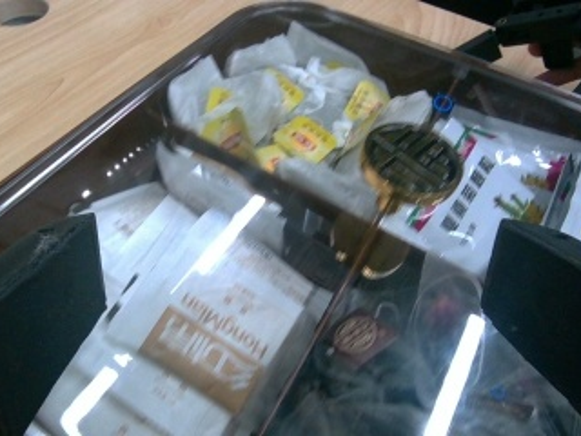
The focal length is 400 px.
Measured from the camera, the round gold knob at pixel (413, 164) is 12.9 cm away.
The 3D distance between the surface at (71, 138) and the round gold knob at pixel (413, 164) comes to 13.5 cm.
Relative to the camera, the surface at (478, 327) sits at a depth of 14.5 cm.
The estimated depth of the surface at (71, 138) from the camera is 15.9 cm.
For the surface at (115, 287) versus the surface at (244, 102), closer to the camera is the surface at (115, 287).
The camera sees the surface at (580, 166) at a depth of 18.8 cm.
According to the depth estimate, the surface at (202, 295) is 15.1 cm from the camera.
